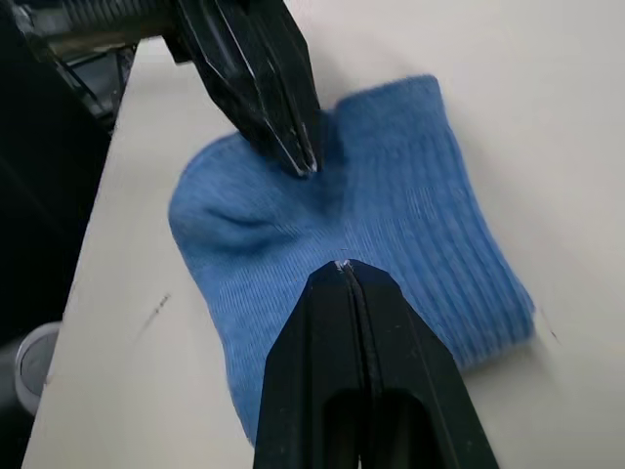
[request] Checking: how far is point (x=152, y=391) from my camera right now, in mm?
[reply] It's roughly 128 millimeters from the lens.
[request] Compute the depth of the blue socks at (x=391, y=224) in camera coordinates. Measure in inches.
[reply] Estimated at 4.7 inches.
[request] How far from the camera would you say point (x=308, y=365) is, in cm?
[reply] 6.2 centimeters.
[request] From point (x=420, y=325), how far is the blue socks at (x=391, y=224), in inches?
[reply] Just about 2.1 inches.
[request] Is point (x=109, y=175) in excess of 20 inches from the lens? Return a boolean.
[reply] false
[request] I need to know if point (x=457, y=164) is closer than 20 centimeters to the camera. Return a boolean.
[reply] true
